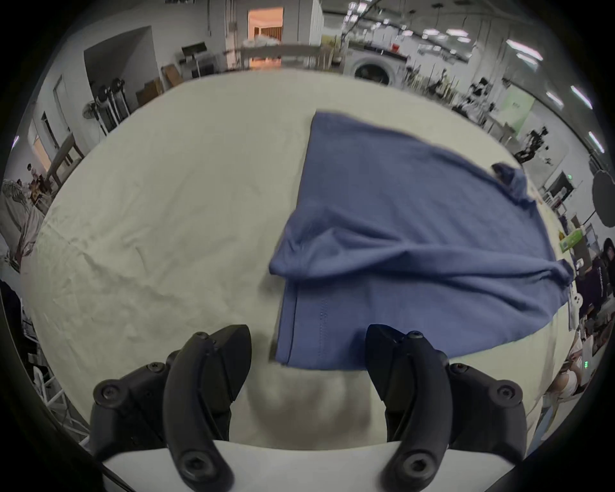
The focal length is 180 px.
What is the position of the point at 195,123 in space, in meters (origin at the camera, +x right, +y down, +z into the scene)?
(-0.191, -0.209, 0.221)

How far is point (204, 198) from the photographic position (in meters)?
0.144

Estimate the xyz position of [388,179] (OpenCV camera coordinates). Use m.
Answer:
(0.083, -0.070, 0.169)

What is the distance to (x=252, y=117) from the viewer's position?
225 millimetres

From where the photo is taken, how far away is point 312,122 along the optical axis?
21.4cm

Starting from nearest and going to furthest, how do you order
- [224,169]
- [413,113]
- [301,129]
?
[224,169] < [301,129] < [413,113]

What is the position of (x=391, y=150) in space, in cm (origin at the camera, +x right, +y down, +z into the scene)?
(11.0, -12.6, 20.0)

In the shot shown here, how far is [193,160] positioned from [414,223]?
0.250 meters

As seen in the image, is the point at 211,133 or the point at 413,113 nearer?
the point at 211,133

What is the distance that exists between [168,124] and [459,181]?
1.707 ft

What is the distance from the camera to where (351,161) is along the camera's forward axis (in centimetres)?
18.1

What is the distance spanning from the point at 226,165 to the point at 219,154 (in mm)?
28

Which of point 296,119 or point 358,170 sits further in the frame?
point 296,119

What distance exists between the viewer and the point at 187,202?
142 mm

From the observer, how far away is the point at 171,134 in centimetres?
20.7

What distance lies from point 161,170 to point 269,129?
0.148 meters

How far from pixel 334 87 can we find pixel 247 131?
0.316m

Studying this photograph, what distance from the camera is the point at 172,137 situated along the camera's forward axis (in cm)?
20.1

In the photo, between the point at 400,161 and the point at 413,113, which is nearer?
the point at 400,161

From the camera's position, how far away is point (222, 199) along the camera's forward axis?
14.5cm

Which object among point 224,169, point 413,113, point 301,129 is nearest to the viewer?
point 224,169

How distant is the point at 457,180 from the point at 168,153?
1.353ft

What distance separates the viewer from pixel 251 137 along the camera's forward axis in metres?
0.192
